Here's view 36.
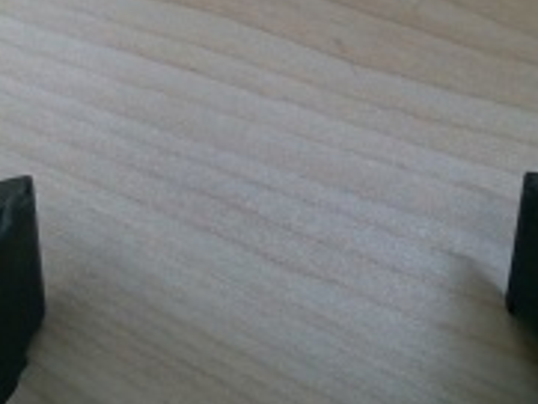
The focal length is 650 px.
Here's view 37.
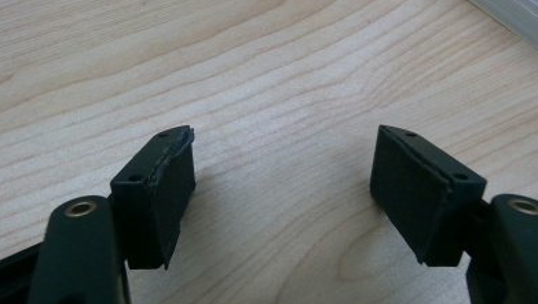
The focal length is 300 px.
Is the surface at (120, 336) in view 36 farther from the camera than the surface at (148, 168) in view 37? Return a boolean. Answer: True
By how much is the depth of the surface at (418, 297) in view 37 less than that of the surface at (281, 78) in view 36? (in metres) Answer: 0.033 m
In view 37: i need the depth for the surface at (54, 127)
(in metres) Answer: ~0.115 m
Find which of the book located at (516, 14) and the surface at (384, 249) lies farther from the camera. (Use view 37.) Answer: The book located at (516, 14)
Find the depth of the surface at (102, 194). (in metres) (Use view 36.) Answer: ~0.111 m
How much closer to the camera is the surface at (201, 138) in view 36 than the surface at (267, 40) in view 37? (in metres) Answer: 0.021 m
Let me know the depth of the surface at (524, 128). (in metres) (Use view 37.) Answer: ~0.121 m
